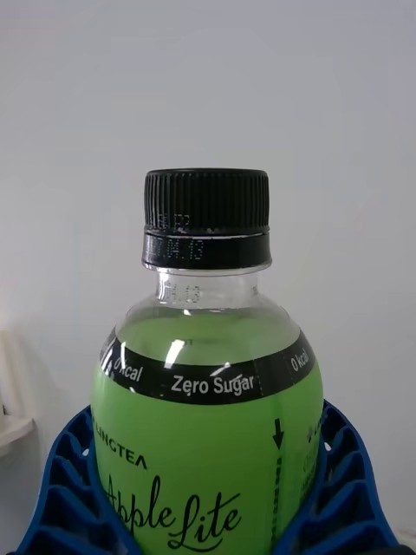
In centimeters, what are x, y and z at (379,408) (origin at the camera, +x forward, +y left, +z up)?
(24.1, -12.3, -9.3)

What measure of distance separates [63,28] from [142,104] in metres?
0.168

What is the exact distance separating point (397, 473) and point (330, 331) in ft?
0.359

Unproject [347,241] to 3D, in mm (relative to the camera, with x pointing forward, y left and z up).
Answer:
(236, -98, 26)

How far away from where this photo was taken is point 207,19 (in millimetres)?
277

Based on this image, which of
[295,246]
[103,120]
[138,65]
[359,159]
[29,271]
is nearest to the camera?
[359,159]

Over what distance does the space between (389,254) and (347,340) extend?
0.069 meters

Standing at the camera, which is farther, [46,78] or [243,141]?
[46,78]

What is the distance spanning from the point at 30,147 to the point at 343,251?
481 millimetres

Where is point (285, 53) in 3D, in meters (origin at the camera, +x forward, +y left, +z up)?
(0.244, -0.057, 0.163)

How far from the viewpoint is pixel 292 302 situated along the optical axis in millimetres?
273

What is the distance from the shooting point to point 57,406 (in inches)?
24.74

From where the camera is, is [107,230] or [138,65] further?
[107,230]

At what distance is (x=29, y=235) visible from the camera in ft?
1.878

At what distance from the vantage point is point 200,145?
12.00 inches

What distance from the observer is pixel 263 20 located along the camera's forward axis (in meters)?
0.250

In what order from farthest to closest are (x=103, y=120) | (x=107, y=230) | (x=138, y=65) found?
(x=107, y=230)
(x=103, y=120)
(x=138, y=65)

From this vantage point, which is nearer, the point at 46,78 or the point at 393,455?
the point at 393,455

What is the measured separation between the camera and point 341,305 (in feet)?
0.809

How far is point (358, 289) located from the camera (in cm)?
23.7

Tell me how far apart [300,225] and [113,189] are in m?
0.239

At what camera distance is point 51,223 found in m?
0.515

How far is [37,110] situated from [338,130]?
42.4cm
